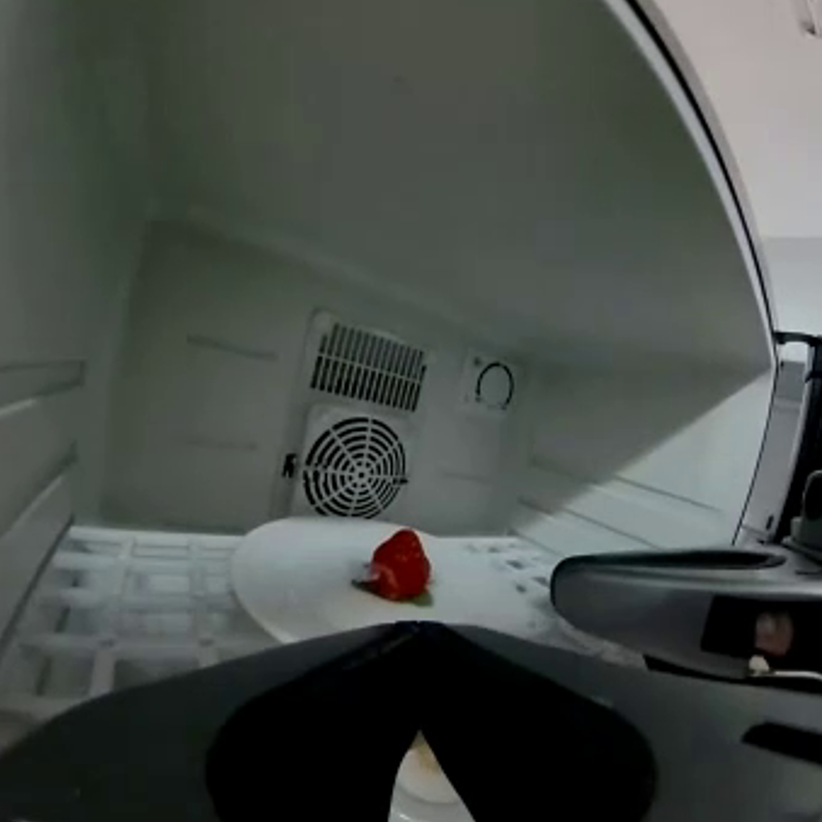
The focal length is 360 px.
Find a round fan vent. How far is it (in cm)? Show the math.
Pixel: (357, 469)
Edge pixels: (304, 467), (406, 467)
Span in the image = 406 - 304 = 102 px
Actual span: about 7.6 cm
Distance = focal length * actual span / span in the image = 360 * 7.6 / 102 = 26.8 cm
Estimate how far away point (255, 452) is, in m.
0.221
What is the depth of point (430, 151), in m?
0.101
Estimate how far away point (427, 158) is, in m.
0.105
